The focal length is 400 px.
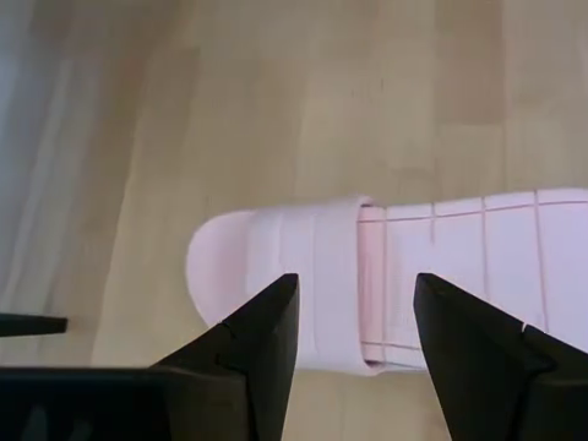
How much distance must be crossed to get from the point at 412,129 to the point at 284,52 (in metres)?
0.121

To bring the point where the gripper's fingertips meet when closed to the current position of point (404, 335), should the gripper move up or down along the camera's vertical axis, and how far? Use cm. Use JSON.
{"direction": "down", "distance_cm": 3.6}

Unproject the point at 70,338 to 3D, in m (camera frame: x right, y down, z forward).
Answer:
(-0.167, 0.089, 0.302)

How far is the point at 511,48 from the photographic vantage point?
10.79 inches

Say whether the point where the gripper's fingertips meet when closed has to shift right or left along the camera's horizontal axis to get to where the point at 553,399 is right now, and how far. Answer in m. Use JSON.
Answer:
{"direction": "right", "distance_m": 0.019}

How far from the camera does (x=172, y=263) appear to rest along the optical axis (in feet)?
0.974

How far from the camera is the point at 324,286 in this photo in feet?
0.670

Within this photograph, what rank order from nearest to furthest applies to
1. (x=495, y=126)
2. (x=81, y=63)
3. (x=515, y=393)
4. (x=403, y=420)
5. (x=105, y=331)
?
(x=515, y=393), (x=403, y=420), (x=495, y=126), (x=105, y=331), (x=81, y=63)

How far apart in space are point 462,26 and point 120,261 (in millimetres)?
311

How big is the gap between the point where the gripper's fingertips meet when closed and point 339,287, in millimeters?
93

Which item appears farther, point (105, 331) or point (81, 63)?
point (81, 63)

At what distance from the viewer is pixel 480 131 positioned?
0.870 feet

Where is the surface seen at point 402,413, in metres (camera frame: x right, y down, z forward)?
(0.067, 0.118, 0.237)

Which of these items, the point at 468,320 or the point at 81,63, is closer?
the point at 468,320

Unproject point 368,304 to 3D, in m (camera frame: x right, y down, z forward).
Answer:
(0.038, 0.043, 0.201)

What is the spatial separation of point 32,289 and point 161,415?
34.0 centimetres

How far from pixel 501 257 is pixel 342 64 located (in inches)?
7.53

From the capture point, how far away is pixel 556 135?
25.2 centimetres

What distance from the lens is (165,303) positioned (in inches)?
11.46

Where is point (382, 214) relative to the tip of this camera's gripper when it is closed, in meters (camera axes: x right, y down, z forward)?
(0.032, -0.023, 0.101)

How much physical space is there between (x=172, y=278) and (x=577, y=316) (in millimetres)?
249

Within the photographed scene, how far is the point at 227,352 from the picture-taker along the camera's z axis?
0.065 m

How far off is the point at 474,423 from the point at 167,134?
12.12 inches

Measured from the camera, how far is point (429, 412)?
234 mm

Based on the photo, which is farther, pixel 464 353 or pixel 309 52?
pixel 309 52

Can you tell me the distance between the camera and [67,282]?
0.314 metres

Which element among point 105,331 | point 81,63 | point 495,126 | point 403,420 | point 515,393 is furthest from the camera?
point 81,63
